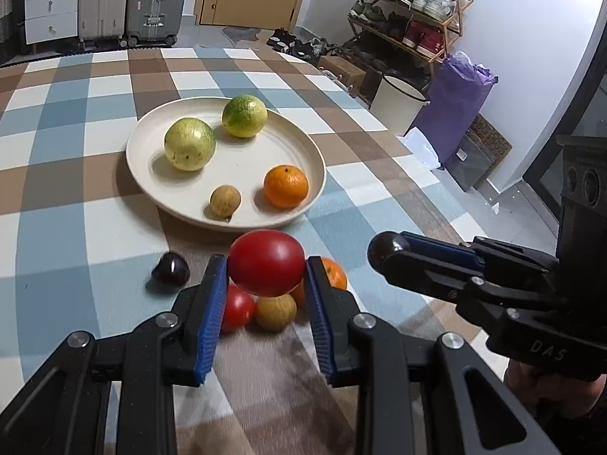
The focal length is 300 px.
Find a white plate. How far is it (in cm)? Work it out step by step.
Location: (240, 164)
Endpoints: (128, 139), (322, 191)
Apparent size = √((322 - 128)² + (191 - 139)²) = 201 px
Actual size ≈ 19.3 cm
Depth = focal length · actual size / apparent size = 300 · 19.3 / 201 = 28.8 cm
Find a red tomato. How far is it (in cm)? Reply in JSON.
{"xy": [267, 262], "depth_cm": 11.3}
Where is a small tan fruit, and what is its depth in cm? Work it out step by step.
Location: (226, 199)
Endpoints: (215, 214), (235, 187)
Apparent size = √((235 - 215)² + (214 - 187)²) = 34 px
Actual size ≈ 2.7 cm
Depth = focal length · actual size / apparent size = 300 · 2.7 / 34 = 23.8 cm
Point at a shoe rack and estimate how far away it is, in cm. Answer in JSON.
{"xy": [452, 28], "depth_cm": 120.6}
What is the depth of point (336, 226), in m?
0.284
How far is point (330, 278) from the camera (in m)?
0.200
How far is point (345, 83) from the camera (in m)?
1.541
